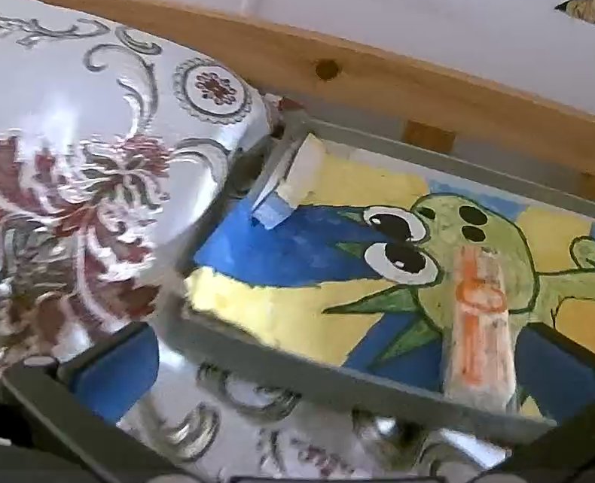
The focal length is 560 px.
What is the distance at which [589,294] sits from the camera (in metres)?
0.393

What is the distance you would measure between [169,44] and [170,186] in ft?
0.462

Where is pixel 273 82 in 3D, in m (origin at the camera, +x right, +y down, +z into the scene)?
(-0.022, -0.140, 0.480)

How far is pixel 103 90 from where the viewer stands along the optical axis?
0.350 meters

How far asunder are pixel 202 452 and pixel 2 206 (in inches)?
7.01

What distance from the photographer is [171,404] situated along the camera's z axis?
0.810ft

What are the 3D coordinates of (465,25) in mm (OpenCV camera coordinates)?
(164, -210, 500)

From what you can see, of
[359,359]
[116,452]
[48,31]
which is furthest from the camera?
[48,31]

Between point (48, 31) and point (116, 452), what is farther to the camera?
point (48, 31)

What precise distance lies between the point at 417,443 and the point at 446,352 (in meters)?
0.055

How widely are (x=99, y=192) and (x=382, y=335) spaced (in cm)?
19.4

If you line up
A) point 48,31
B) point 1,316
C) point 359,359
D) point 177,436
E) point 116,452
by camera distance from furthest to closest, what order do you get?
point 48,31, point 359,359, point 1,316, point 177,436, point 116,452

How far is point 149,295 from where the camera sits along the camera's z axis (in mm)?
313

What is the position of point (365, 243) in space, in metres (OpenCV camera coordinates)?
(0.049, 0.002, 0.404)

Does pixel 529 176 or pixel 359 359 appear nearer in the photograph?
pixel 359 359

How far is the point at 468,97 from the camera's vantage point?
1.539 feet

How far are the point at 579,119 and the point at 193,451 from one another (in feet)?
1.422

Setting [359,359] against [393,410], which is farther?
[359,359]

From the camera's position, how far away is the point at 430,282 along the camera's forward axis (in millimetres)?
381

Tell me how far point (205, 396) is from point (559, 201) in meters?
0.353

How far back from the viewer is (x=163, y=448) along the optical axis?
23.8cm

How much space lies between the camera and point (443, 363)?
1.017ft

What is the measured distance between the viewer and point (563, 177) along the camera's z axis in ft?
1.600
